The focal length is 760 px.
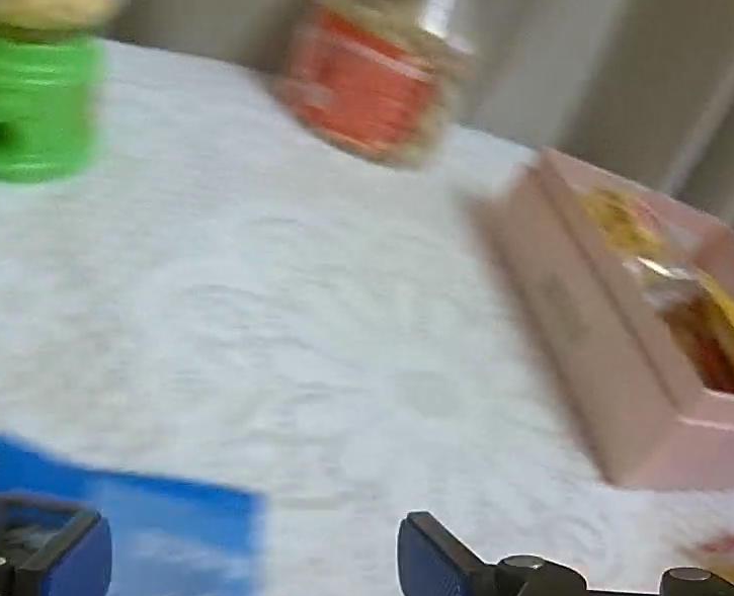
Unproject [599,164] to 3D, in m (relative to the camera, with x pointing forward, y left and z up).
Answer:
(0.675, -0.217, 0.124)

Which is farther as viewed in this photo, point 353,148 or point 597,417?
point 353,148

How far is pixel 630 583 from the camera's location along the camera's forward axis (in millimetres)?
304

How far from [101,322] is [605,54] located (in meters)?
0.515

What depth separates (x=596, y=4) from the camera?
574 mm

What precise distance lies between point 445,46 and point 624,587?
32.4 cm

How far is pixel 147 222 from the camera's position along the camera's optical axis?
0.339 meters

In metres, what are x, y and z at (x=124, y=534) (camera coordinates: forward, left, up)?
(0.203, 0.069, -0.068)

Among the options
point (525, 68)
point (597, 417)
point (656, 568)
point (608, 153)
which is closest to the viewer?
point (656, 568)

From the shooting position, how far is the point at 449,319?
38.8 centimetres

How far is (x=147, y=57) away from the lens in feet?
1.529

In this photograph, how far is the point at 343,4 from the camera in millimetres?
442

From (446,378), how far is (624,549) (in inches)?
4.55

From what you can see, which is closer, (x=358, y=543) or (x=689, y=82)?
(x=358, y=543)

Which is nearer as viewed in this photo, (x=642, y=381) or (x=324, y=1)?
(x=642, y=381)

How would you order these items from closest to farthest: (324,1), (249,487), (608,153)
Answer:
1. (249,487)
2. (324,1)
3. (608,153)

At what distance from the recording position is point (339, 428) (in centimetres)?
29.7

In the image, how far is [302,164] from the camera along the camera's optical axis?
439 mm

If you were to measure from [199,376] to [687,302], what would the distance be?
0.950ft

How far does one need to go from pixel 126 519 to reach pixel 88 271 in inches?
4.99

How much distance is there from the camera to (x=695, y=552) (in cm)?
33.8

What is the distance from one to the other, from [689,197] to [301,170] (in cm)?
42.1

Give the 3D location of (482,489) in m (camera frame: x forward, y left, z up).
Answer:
(0.307, -0.049, -0.078)
